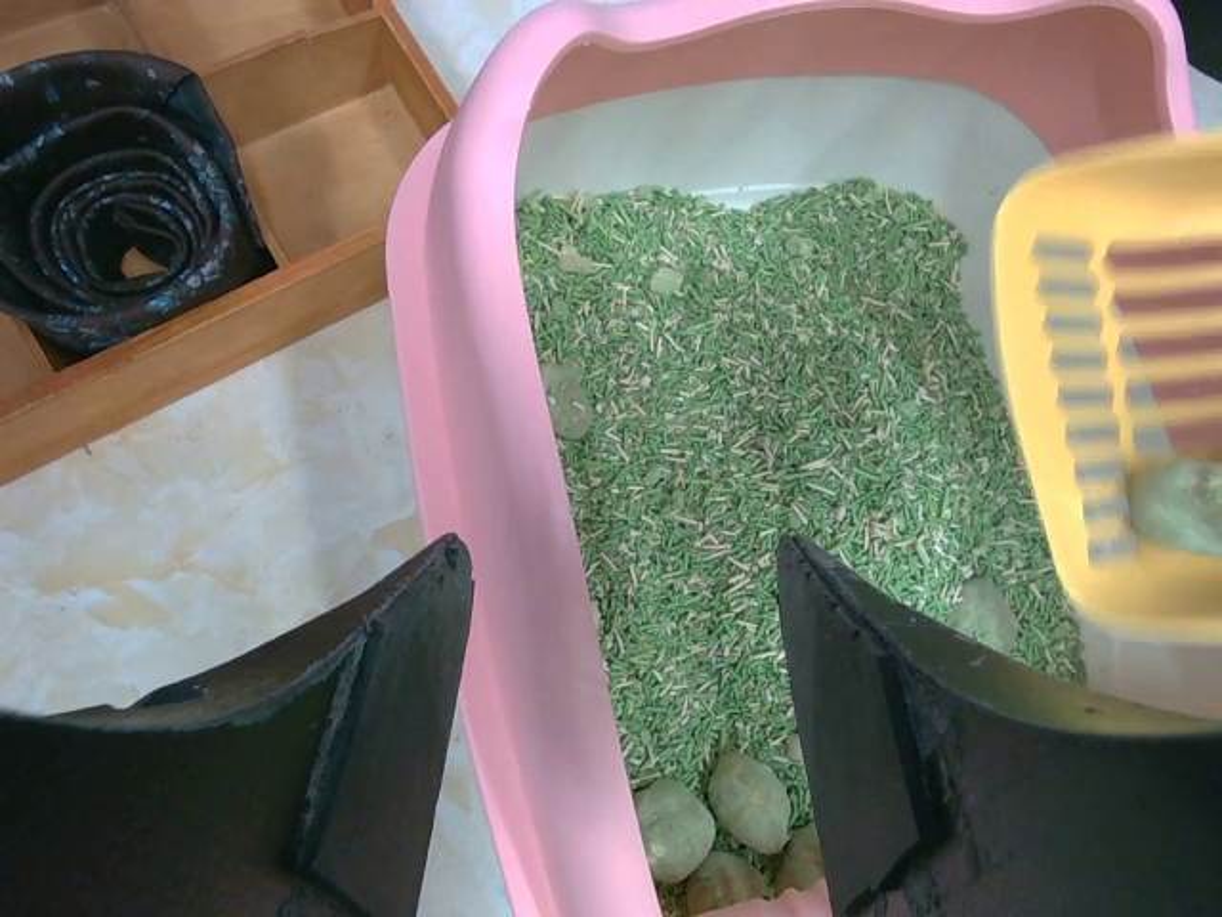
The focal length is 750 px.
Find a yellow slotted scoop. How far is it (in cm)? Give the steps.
Location: (1110, 234)
Opposite edges: (1107, 146), (1107, 625)
Size in pixels = 625 - 146 = 479 px
Real size ~ 10.2 cm
Depth = focal length * real size / size in pixels = 750 * 10.2 / 479 = 16.0 cm
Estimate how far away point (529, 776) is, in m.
0.189
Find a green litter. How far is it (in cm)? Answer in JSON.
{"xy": [787, 377], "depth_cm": 30.5}
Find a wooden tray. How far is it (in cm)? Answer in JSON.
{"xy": [325, 86], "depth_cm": 31.3}
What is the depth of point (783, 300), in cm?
33.0
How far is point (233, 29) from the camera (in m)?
0.326
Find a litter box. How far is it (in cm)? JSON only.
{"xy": [732, 100], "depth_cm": 28.7}
